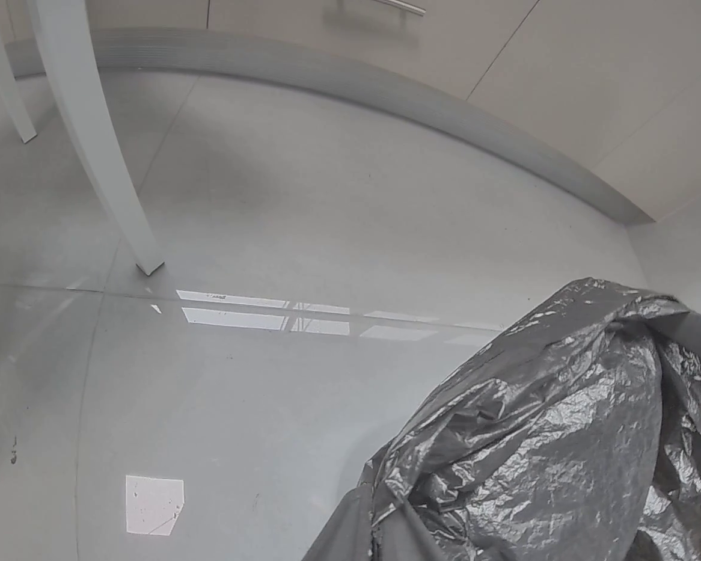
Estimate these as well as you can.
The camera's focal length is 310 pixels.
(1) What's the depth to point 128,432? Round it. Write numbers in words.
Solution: ten inches
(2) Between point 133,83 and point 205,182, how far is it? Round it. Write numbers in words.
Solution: twelve inches
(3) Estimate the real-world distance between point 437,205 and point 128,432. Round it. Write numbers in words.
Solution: twenty-one inches
